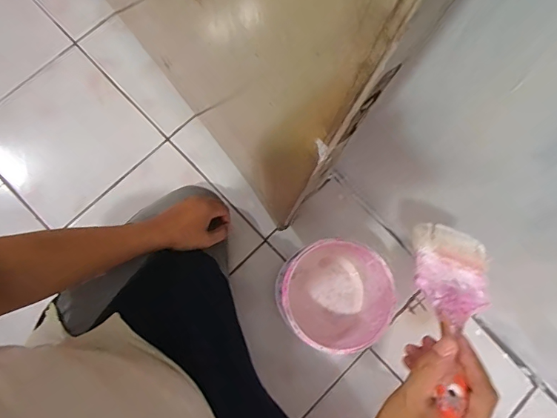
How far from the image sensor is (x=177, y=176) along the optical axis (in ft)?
3.04

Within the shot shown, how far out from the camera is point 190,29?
94.4 centimetres

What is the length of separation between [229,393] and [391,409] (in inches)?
11.83

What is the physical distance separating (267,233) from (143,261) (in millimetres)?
318

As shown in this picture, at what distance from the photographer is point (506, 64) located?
385mm

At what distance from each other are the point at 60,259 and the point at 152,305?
0.15 meters

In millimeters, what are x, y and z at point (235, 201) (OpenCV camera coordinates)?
(-92, -16, 886)

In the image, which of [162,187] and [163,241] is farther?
[162,187]

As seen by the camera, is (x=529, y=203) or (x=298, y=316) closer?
(x=529, y=203)

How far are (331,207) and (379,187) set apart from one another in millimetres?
124

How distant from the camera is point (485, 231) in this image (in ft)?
1.93

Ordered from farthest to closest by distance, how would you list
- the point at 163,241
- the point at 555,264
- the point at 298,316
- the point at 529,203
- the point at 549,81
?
the point at 298,316, the point at 163,241, the point at 555,264, the point at 529,203, the point at 549,81

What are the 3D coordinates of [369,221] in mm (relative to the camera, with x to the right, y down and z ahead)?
(195, 28, 900)

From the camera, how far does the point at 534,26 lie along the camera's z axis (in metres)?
0.34

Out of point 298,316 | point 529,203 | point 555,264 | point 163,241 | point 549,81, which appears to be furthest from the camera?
point 298,316

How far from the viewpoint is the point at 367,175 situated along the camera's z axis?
821mm

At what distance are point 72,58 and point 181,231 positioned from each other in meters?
0.61

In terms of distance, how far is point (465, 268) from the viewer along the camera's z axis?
41.9 centimetres

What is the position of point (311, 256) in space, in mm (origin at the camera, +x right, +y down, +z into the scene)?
(71, 103, 903)

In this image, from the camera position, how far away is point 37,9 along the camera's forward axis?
1079mm

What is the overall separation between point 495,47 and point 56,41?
110.8 centimetres

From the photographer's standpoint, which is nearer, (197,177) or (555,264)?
(555,264)

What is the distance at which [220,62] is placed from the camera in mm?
968
